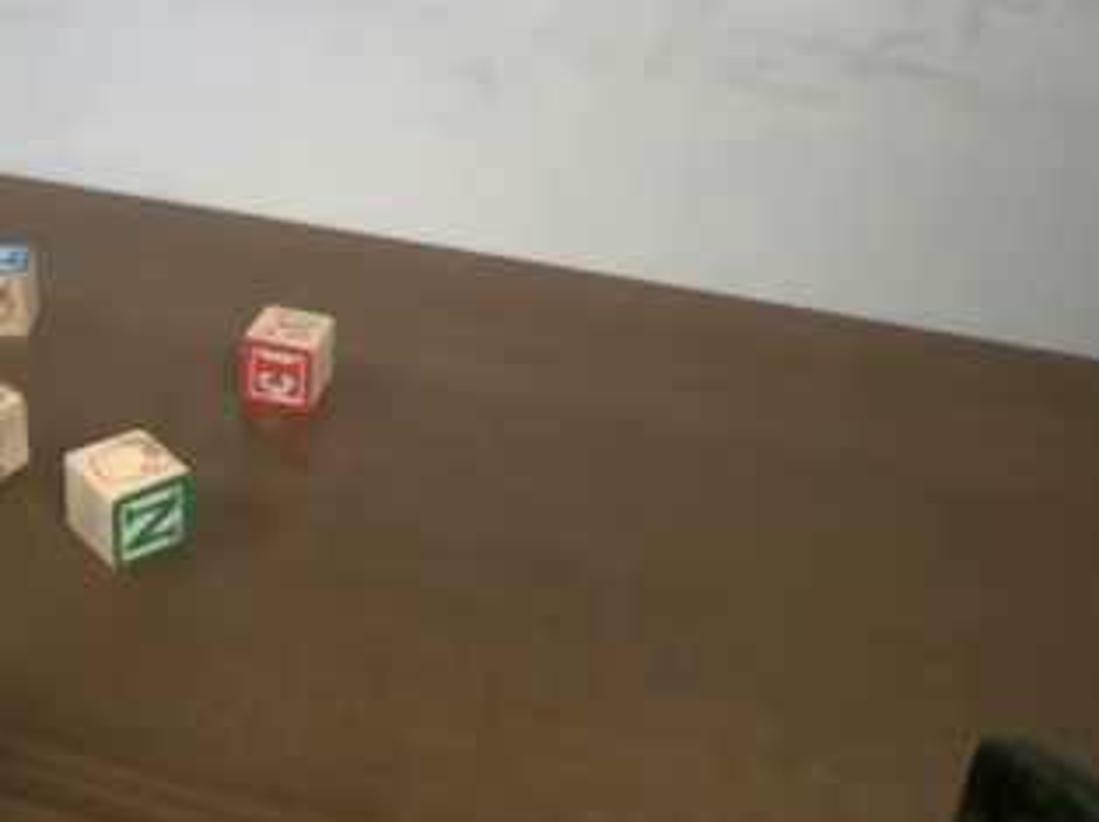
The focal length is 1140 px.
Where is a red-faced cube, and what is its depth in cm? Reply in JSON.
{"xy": [292, 337], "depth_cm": 45.9}
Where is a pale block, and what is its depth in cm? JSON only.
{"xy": [127, 501], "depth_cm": 36.0}
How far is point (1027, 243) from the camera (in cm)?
57.7
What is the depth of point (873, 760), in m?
0.333
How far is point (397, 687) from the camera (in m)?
0.338
